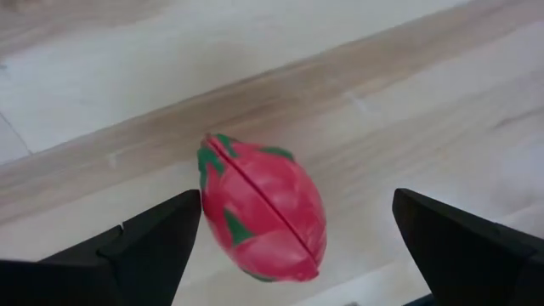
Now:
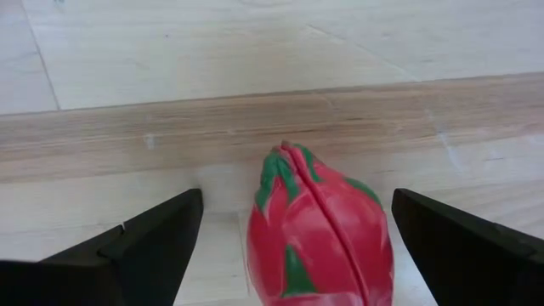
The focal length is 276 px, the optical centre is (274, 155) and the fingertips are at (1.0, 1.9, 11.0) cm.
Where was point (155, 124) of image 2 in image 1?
[113, 145]
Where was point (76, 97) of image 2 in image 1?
[42, 140]
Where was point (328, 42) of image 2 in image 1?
[230, 44]
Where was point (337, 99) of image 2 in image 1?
[253, 86]
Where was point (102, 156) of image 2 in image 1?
[78, 182]
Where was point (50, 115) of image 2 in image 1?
[26, 160]
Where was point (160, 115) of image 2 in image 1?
[114, 137]
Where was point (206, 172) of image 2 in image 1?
[165, 173]
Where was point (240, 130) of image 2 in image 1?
[183, 131]
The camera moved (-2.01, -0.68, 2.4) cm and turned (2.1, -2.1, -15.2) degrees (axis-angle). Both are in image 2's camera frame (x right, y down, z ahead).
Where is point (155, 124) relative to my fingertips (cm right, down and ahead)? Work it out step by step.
Match in image 1: (113, 145)
Lens distortion: small, but the shift is too small to rely on once the turn is undone
Depth by eye ≈ 9.8 cm
Right of the camera = (x - centre x) × depth / focal length = (155 - 274) × 9.8 / 276 = -4.2 cm
Down from the camera = (y - centre y) × depth / focal length = (124 - 155) × 9.8 / 276 = -1.1 cm
From the fingertips = (right, down, depth) - fingertips = (-4.2, -1.1, 9.8) - (1.0, 1.9, 11.0) = (-5.2, -3.0, -1.2) cm
Between the fingers? no
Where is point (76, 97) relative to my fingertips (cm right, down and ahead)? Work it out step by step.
Match in image 1: (42, 140)
Lens distortion: small
Corrected for the turn = (42, 140) rotated by (-2.1, 2.1, 15.2) degrees = (70, 93)
Disparity in x = 70 - 76 = -6 px, too small to triangulate
Depth by eye ≈ 9.2 cm
Right of the camera = (x - centre x) × depth / focal length = (76 - 274) × 9.2 / 276 = -6.6 cm
Down from the camera = (y - centre y) × depth / focal length = (97 - 155) × 9.2 / 276 = -1.9 cm
From the fingertips = (right, down, depth) - fingertips = (-6.6, -1.9, 9.2) - (1.0, 1.9, 11.0) = (-7.6, -3.8, -1.8) cm
Between the fingers? no
